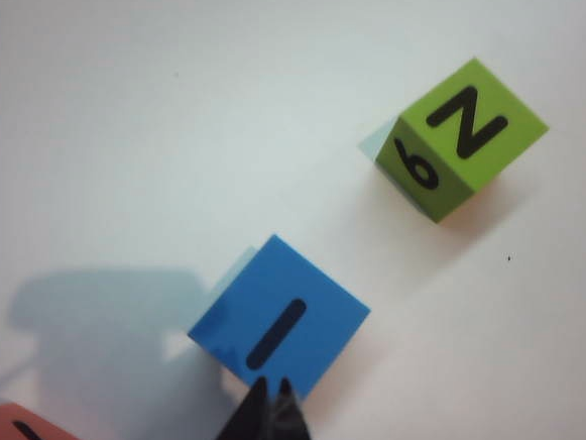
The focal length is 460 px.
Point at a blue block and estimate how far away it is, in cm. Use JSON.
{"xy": [279, 331], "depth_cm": 17.2}
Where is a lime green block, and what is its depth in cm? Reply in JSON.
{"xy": [459, 136], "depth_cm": 20.4}
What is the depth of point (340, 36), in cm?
27.4
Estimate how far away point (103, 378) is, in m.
0.207
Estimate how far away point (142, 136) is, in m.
0.244
